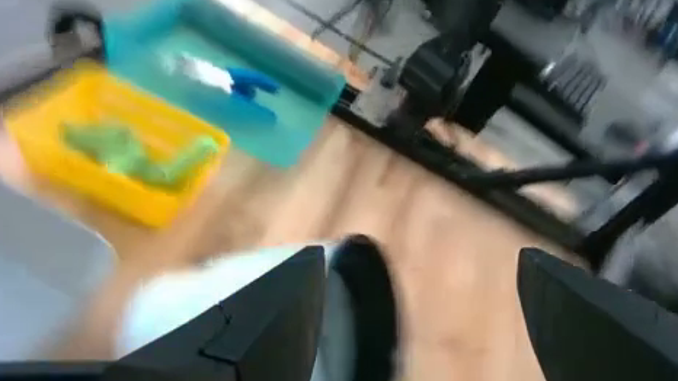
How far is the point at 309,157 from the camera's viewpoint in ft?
2.02

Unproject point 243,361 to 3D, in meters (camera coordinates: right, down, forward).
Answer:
(-0.012, 0.022, 0.062)

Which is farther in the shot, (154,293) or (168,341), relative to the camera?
(154,293)

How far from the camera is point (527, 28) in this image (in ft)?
3.32

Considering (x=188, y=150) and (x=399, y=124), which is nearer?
(x=188, y=150)

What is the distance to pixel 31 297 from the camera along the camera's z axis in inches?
14.45

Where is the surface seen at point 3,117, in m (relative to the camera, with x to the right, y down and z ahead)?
(-0.312, -0.069, 0.463)

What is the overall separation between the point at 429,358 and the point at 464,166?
334 millimetres

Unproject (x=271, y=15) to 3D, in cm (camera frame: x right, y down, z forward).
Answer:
(-10.9, -28.6, 77.4)

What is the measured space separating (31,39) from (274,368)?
1990 millimetres

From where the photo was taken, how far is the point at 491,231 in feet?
2.23

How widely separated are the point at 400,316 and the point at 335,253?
70 mm

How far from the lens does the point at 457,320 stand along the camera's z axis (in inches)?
21.02

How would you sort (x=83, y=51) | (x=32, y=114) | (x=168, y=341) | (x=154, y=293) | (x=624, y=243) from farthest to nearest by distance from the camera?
1. (x=624, y=243)
2. (x=83, y=51)
3. (x=32, y=114)
4. (x=154, y=293)
5. (x=168, y=341)

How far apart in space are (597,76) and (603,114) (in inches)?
7.49

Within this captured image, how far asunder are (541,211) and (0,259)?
2.273 feet

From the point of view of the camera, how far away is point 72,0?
1.93 meters

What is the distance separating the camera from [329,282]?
1.055 feet

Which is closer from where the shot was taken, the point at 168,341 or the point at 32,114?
the point at 168,341

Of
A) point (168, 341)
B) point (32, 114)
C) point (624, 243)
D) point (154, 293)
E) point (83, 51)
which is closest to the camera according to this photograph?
point (168, 341)

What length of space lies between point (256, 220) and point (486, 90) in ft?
2.30

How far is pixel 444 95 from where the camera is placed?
62.9 cm

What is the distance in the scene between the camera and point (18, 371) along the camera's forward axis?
3.8 cm
